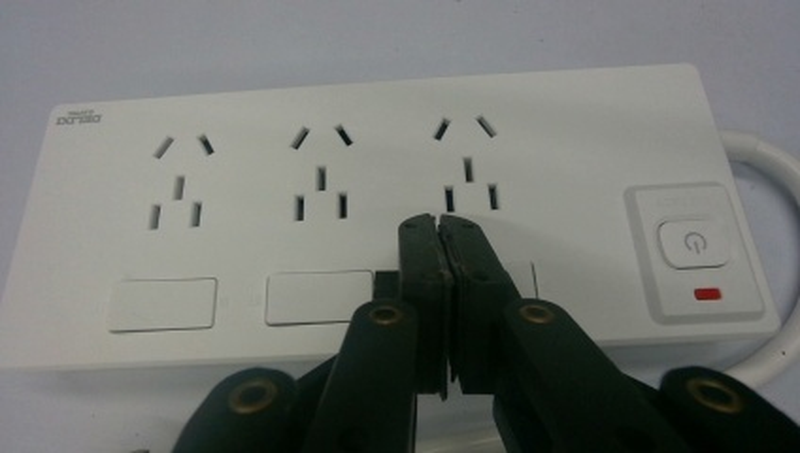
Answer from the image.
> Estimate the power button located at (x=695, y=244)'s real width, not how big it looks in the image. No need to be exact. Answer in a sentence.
In reality, the power button located at (x=695, y=244) is 2 cm wide.
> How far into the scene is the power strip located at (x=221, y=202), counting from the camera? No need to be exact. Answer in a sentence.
Along the camera's viewing axis, the power strip located at (x=221, y=202) is 12 cm out.
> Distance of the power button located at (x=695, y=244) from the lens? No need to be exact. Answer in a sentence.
The power button located at (x=695, y=244) appears at a camera distance of 11 cm.
